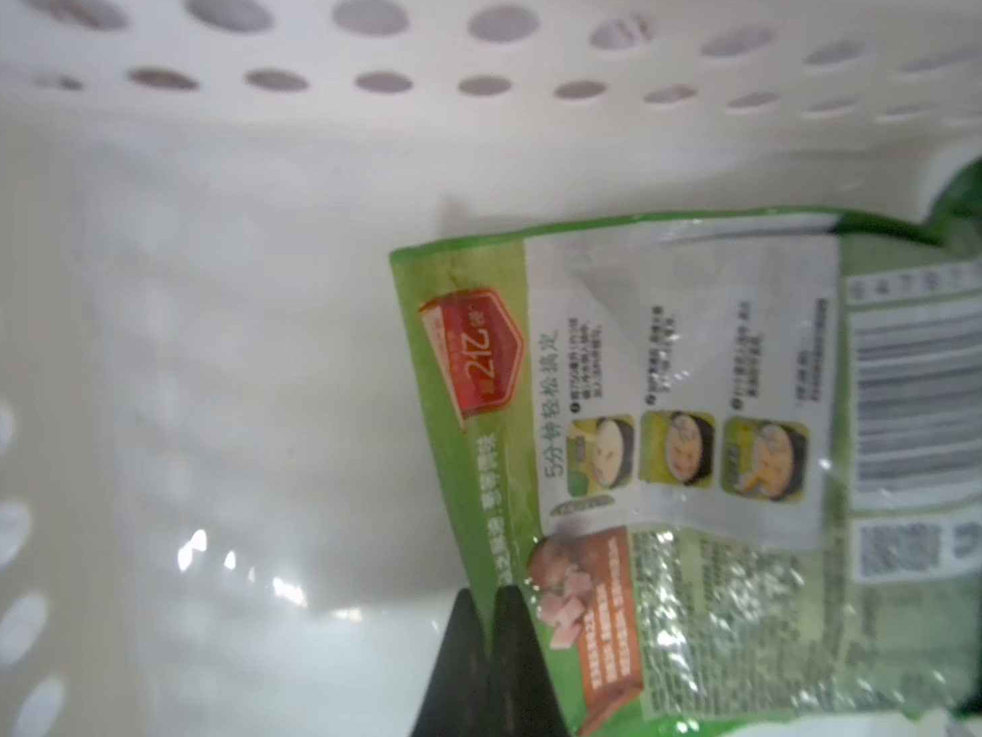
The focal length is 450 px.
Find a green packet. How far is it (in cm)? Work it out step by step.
Pixel: (691, 388)
Edges: (707, 212), (785, 719)
Apparent size = √((785 - 707)² + (719 - 212)²) = 513 px
Physical size ≈ 11.1 cm
Depth = focal length · physical size / apparent size = 450 · 11.1 / 513 = 9.7 cm
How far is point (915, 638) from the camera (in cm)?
10.1
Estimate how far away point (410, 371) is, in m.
0.093
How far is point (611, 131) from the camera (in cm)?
8.6
